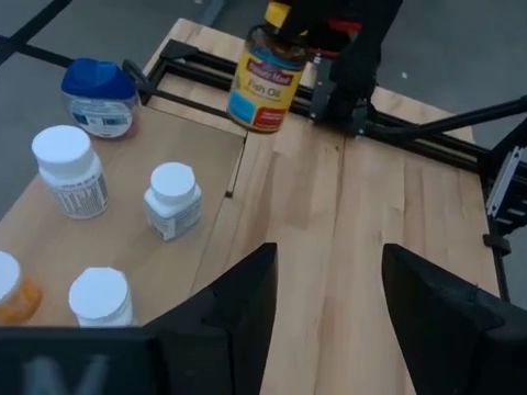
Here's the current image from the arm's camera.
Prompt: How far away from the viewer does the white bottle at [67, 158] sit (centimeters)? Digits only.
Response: 30.0

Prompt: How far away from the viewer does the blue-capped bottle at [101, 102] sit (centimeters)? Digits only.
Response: 37.5

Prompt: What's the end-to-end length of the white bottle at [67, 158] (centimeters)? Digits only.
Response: 9.9

